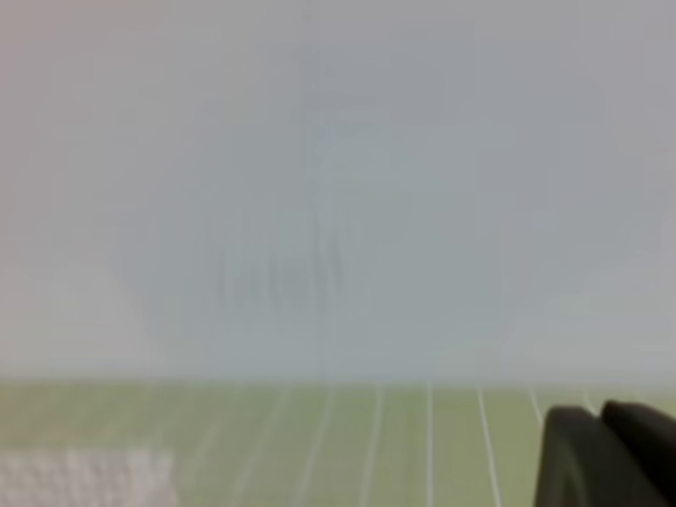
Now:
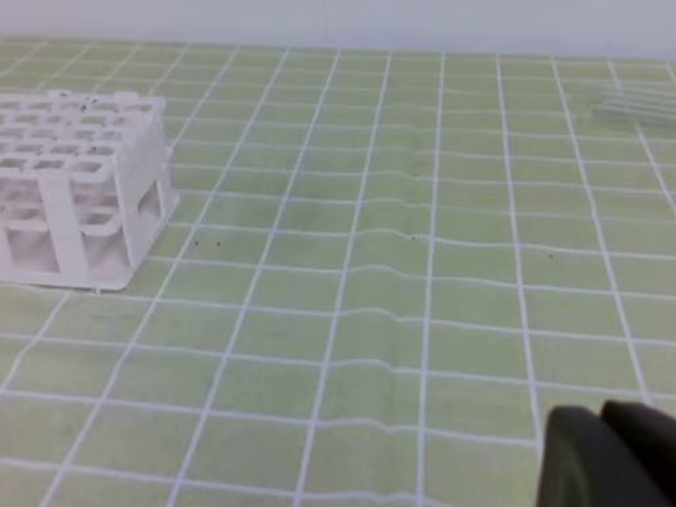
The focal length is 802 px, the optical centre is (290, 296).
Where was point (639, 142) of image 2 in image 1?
hidden
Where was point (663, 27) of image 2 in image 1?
[626, 361]
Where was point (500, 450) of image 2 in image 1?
out of view
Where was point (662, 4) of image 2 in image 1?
[620, 342]
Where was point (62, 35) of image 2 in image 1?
[80, 382]
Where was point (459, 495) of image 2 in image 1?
out of view
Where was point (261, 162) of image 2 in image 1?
[261, 503]
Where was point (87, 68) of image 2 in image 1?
[101, 413]
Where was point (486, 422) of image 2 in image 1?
out of view
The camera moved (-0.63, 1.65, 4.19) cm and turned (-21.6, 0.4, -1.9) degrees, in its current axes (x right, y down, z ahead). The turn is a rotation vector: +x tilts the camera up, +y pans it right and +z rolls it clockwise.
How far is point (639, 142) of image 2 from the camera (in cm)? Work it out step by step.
In image 1: hidden, so can't triangulate
Depth by eye: about 55.9 cm
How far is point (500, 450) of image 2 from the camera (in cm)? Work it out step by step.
In image 1: out of view, so can't triangulate
Depth by eye: about 32.5 cm
